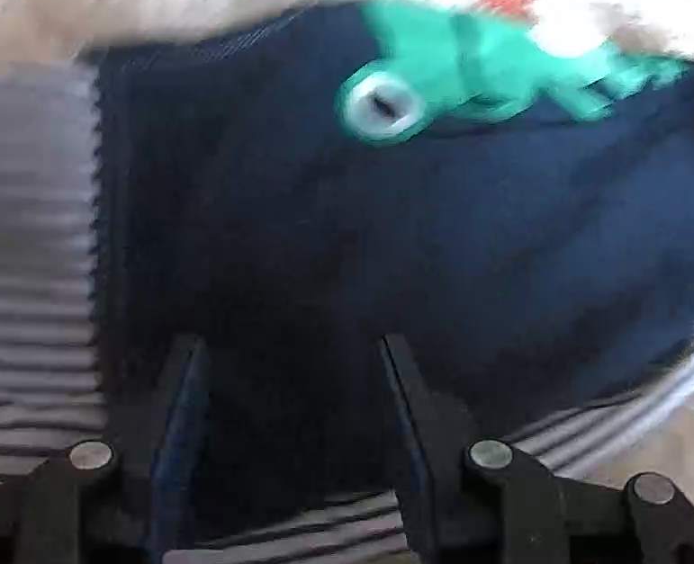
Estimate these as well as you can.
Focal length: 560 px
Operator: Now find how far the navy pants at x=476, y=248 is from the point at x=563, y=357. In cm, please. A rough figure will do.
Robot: 5 cm.
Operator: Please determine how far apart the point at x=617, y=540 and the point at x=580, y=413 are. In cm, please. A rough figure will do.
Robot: 10 cm.
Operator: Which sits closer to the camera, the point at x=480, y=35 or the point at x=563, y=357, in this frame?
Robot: The point at x=563, y=357.
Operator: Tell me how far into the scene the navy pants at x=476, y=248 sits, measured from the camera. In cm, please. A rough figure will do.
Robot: 17 cm.
